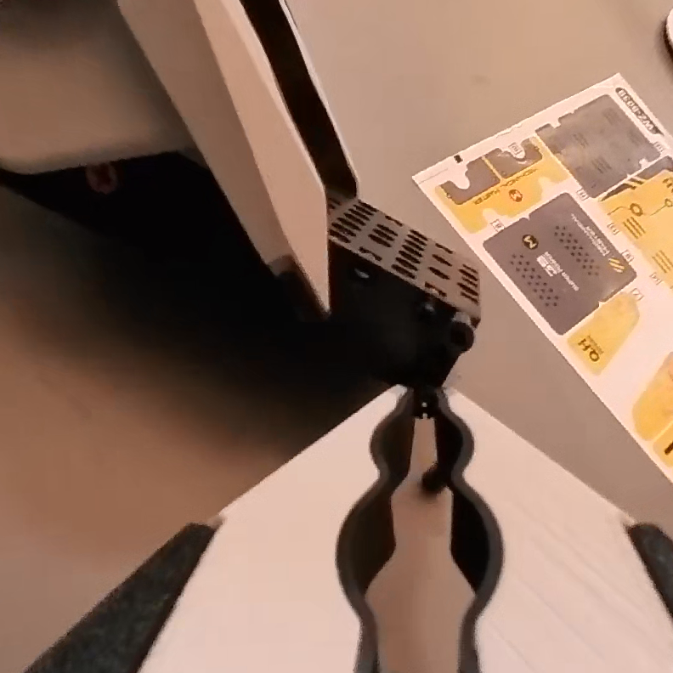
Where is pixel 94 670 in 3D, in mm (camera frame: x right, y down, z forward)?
(-26, 37, 73)

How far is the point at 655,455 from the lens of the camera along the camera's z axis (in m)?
0.214

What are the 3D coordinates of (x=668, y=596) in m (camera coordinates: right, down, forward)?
(0.041, 0.032, 0.075)

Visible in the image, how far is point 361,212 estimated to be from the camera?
0.187 meters

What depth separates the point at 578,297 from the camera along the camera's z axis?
24.0cm

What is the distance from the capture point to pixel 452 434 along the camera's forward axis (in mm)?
122

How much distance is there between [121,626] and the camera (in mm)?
79

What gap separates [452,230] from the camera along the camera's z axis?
240mm

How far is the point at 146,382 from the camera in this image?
18.6cm

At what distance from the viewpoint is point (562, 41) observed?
0.308 m

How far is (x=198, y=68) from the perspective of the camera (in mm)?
134
